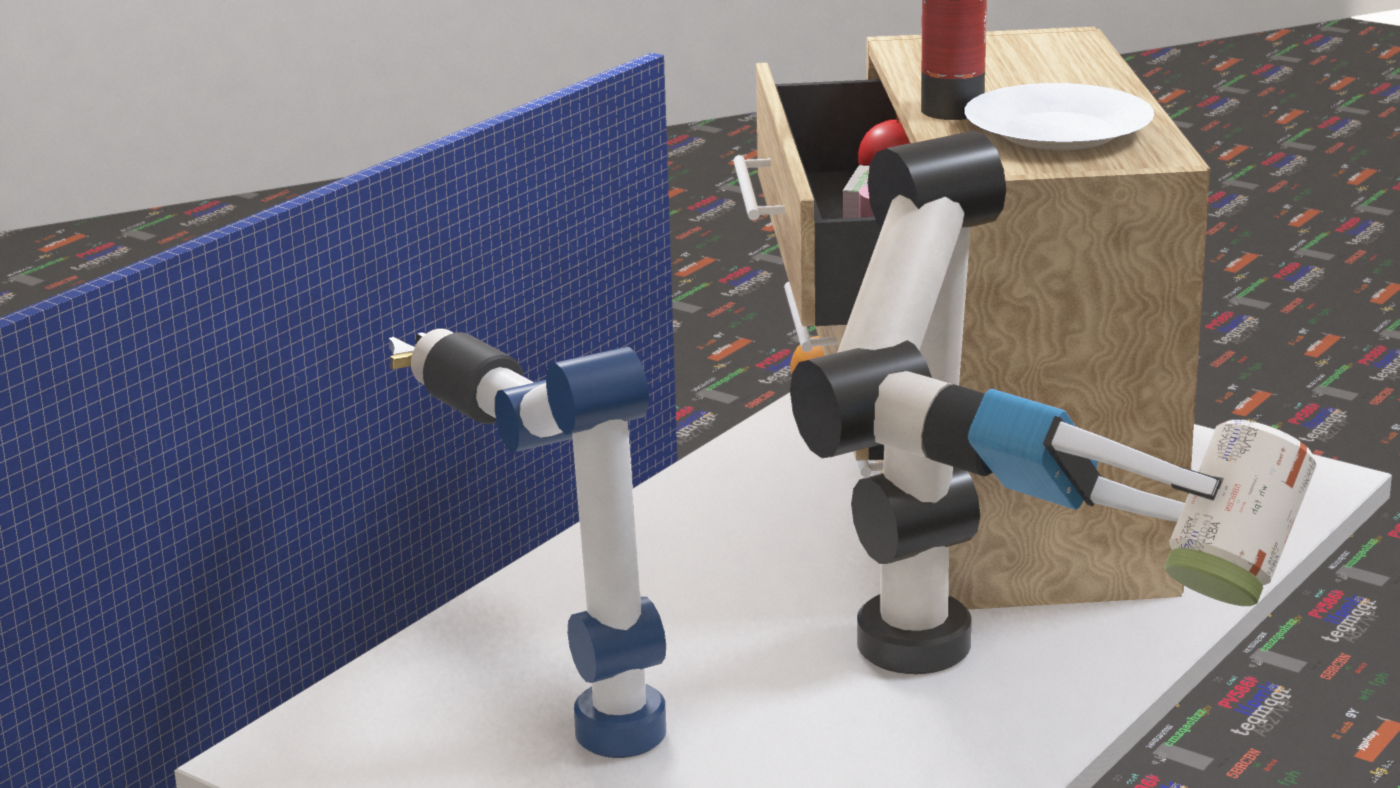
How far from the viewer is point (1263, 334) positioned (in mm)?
4965

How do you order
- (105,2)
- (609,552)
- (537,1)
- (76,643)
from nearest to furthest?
(609,552), (76,643), (105,2), (537,1)

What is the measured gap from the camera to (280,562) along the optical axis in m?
2.62

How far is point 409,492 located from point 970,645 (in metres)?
0.78

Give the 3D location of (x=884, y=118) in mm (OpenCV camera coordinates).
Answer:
(192, -287, 2584)

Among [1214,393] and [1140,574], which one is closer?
[1140,574]

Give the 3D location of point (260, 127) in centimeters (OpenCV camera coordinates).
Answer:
(-103.7, -62.9, 585.0)

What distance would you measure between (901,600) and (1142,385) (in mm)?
295

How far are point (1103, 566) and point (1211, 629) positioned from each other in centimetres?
11.5

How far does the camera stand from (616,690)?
6.918 ft

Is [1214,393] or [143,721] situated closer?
[143,721]

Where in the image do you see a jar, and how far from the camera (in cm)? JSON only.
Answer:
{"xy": [1241, 513], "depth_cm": 176.1}

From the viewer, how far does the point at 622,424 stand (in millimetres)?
2032

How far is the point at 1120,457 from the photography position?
5.870 ft

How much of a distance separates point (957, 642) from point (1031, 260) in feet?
1.15

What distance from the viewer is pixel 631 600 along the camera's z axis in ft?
6.84

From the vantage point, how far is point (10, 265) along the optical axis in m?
5.50

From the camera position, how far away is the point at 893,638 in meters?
2.23
